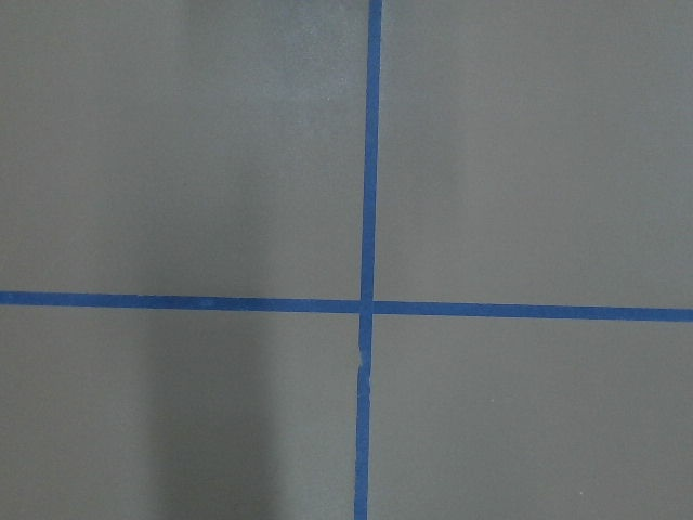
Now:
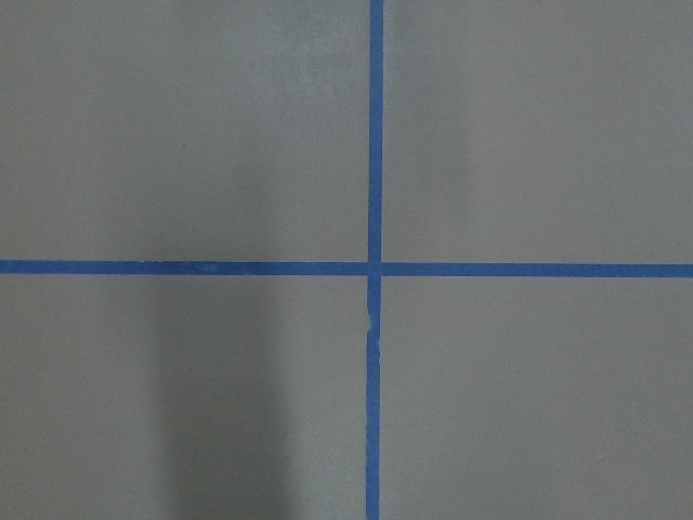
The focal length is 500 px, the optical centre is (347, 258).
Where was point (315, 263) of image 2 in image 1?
[309, 301]
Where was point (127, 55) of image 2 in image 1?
[132, 96]
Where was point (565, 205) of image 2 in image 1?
[550, 249]
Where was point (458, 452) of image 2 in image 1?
[444, 487]
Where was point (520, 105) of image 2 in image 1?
[508, 153]
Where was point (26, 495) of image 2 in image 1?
out of view
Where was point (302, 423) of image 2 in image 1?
[293, 457]
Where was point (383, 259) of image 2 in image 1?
[375, 298]
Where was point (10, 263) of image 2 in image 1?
[10, 295]
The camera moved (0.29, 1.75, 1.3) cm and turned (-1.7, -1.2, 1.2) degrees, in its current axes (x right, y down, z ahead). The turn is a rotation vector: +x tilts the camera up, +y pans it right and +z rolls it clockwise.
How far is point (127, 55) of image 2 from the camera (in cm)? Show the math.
In image 1: (132, 96)
Lens distortion: small
With the camera's turn undone = (132, 96) rotated by (1.7, 1.2, -1.2) degrees = (139, 85)
Disparity in y = 85 - 55 = 30 px
Pixels from centre = 85 - 258 = -173 px
Depth = (focal length * move down - pixels from centre * move ahead) / disparity = (500 * 1.75 - (-173) * 1.3) / 30 = (875 - (-224.9)) / 30 = 1099.9 / 30 = 36.7 cm
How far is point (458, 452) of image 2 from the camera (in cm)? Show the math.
In image 1: (444, 487)
Lens distortion: small
With the camera's turn undone = (444, 487) rotated by (1.7, 1.2, -1.2) degrees = (458, 468)
Disparity in y = 468 - 452 = 16 px
Pixels from centre = 468 - 258 = 210 px
Depth = (focal length * move down - pixels from centre * move ahead) / disparity = (500 * 1.75 - 210 * 1.3) / 16 = (875 - 273) / 16 = 602 / 16 = 37.6 cm
